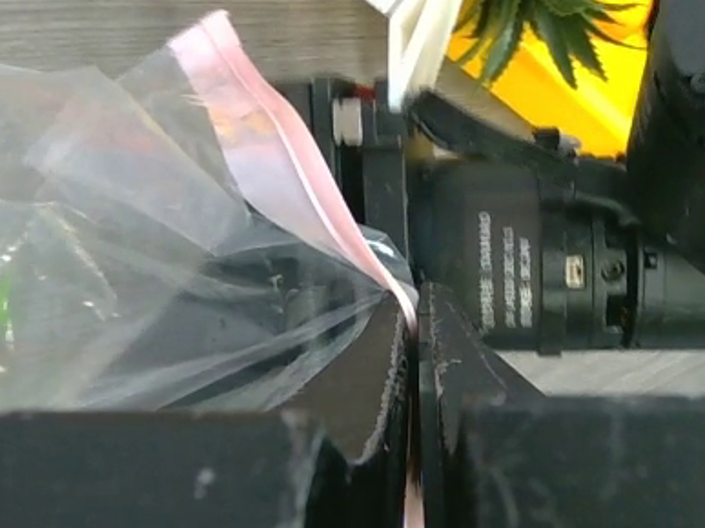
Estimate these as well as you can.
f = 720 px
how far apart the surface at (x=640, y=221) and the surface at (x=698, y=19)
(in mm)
57 millimeters
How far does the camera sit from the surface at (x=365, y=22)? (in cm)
34.9 centimeters
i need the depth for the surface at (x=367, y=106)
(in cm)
17.0 centimeters
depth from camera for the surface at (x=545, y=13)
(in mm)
289 millimeters
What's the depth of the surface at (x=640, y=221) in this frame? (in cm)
15.8 centimeters
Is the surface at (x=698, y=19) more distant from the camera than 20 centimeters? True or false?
False
